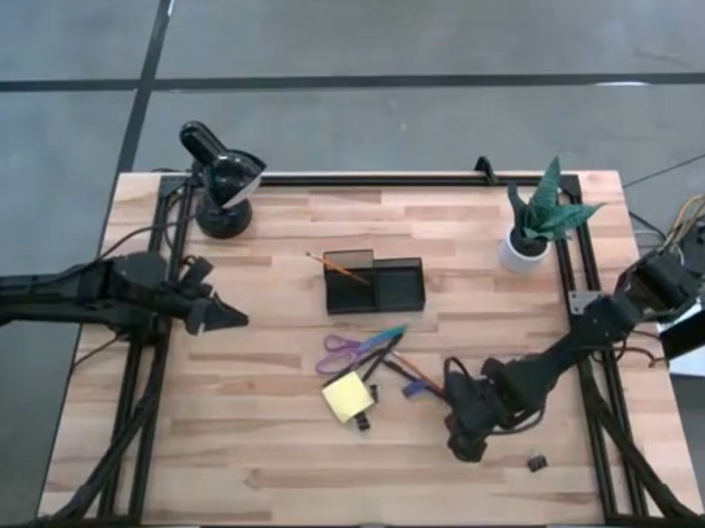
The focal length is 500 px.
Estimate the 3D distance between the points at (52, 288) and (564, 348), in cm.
78.1
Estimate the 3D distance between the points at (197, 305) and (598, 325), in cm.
58.1
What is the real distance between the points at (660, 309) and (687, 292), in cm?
5.4
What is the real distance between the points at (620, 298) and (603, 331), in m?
0.049
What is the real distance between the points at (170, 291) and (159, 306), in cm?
3.0
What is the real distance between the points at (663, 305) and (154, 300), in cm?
75.9
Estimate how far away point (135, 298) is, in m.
0.801
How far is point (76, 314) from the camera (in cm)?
88.3
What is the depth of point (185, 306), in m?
0.823
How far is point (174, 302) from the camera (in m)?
0.817
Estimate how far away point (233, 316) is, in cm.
85.2
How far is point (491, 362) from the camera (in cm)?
92.1
